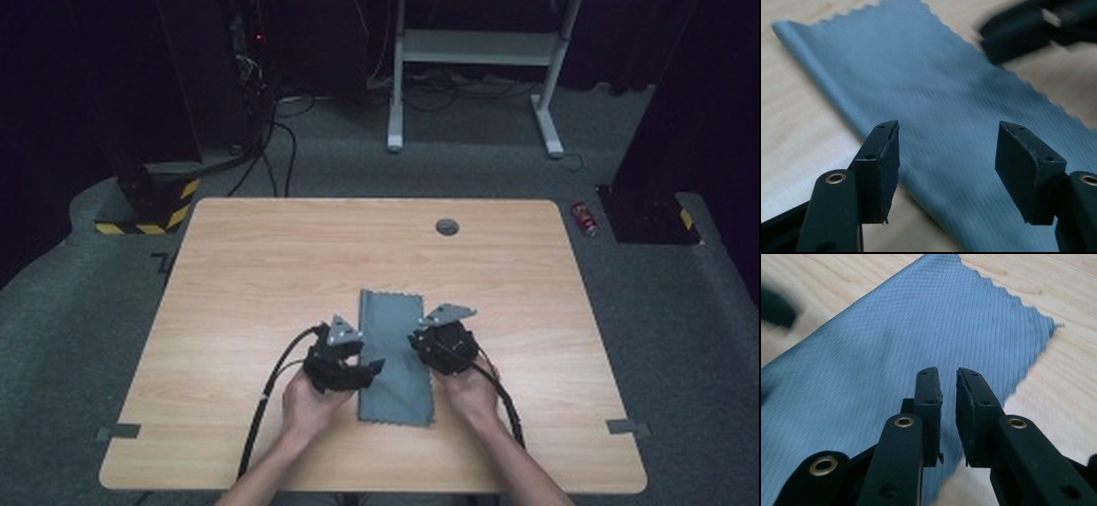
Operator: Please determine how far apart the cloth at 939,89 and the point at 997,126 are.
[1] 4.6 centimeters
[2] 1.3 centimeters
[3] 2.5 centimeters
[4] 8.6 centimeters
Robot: 1
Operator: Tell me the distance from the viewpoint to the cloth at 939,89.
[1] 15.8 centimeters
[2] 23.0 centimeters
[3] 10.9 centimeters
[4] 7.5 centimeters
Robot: 1
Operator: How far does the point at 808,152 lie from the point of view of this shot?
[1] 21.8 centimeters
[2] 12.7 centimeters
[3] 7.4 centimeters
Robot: 2
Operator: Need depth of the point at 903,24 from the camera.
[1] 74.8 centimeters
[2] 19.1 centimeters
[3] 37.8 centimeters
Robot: 2
